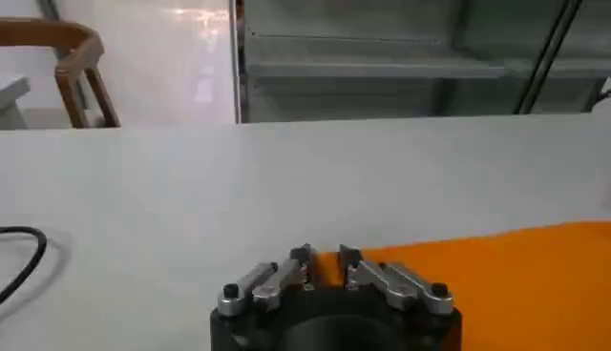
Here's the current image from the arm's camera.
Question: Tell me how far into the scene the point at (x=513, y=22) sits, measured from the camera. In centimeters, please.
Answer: 106.9

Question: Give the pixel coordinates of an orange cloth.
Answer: (x=496, y=278)

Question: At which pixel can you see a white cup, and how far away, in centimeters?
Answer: Not in frame

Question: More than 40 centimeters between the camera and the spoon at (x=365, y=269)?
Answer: Not visible

